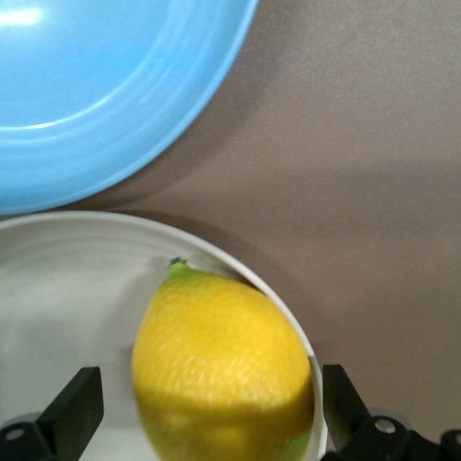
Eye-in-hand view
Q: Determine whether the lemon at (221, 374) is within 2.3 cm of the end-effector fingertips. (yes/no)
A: no
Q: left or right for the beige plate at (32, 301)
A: left
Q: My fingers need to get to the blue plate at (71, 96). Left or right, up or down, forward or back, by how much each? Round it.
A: 6 cm to the left, then 12 cm up, then 0 cm forward
